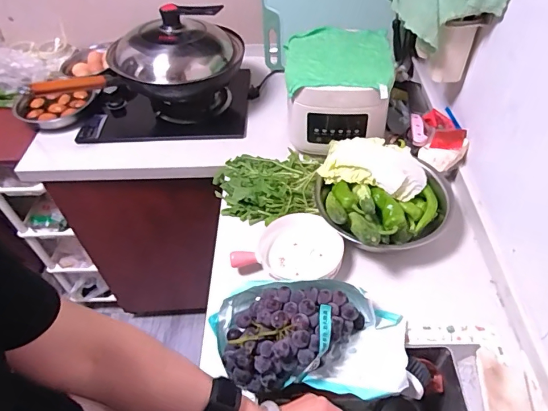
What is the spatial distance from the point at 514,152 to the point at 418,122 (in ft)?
0.744

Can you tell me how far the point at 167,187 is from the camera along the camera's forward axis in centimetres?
103.7

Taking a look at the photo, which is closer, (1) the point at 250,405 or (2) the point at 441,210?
(1) the point at 250,405

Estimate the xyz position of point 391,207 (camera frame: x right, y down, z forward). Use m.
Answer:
(0.210, 0.003, 0.741)

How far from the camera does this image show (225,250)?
855 millimetres

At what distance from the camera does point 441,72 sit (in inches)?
33.25

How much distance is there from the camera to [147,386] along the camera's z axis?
0.411 m

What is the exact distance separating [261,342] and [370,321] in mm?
183

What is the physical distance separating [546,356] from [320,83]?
0.605 m

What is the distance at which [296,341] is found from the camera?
60.0 cm

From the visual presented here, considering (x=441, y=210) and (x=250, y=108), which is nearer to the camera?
(x=441, y=210)

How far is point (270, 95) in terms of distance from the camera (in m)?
1.164

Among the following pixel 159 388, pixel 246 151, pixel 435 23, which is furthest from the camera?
pixel 246 151

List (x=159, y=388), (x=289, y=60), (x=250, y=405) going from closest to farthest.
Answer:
1. (x=159, y=388)
2. (x=250, y=405)
3. (x=289, y=60)

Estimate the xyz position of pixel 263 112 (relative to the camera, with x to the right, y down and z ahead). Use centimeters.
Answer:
(-2.9, -25.0, 111.9)

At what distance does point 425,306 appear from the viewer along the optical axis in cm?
71.2

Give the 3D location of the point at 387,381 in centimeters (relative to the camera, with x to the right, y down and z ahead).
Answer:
(16.8, 25.9, 60.9)

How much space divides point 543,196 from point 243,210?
54.2 centimetres

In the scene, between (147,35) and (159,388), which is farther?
(147,35)

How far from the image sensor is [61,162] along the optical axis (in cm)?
101.6

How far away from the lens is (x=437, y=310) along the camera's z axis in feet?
2.311

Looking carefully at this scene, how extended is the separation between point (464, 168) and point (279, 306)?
0.514 m

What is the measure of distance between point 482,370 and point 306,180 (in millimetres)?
473
